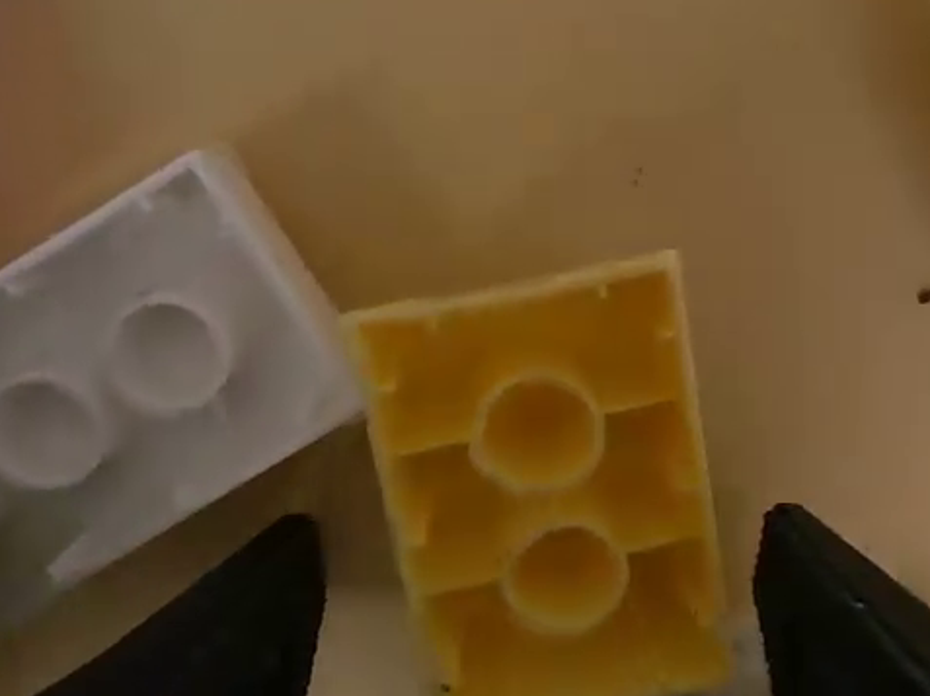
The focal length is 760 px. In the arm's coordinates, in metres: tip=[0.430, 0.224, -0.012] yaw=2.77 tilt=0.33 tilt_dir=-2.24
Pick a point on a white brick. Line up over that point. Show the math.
White brick: at (135, 367)
Going straight down, the gripper lands at: (543, 552)
Error right in the image ~ -0.044 m
Error up in the image ~ 0.027 m
Image right, in the arm's axes = (cos(yaw), sin(yaw)) = (cos(2.77), sin(2.77)) = (-0.932, 0.363)
Image up, in the arm's axes = (-sin(yaw), cos(yaw)) = (-0.363, -0.932)
Move = error right * image right + error up * image up = -0.044 * (-0.932, 0.363) + 0.027 * (-0.363, -0.932) = (0.031, -0.041) m
Target = tip + move = (0.430, 0.224) + (0.031, -0.041) = (0.461, 0.183) m
Distance to move = sqrt(0.031**2 + (-0.041)**2) = 0.051 m
Lined up before the move (within 0.02 m)? 0.051 >= 0.02, so no
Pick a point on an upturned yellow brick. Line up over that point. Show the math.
Upturned yellow brick: at (546, 484)
Going straight down, the gripper lands at: (543, 552)
Error right in the image ~ 0.000 m
Error up in the image ~ 0.015 m
Image right, in the arm's axes = (cos(yaw), sin(yaw)) = (cos(2.77), sin(2.77)) = (-0.932, 0.363)
Image up, in the arm's axes = (-sin(yaw), cos(yaw)) = (-0.363, -0.932)
Move = error right * image right + error up * image up = 0.000 * (-0.932, 0.363) + 0.015 * (-0.363, -0.932) = (-0.005, -0.014) m
Target = tip + move = (0.430, 0.224) + (-0.005, -0.014) = (0.425, 0.210) m
Distance to move = sqrt((-0.005)**2 + (-0.014)**2) = 0.015 m
Lined up before the move (within 0.02 m)? 0.015 < 0.02, so yes
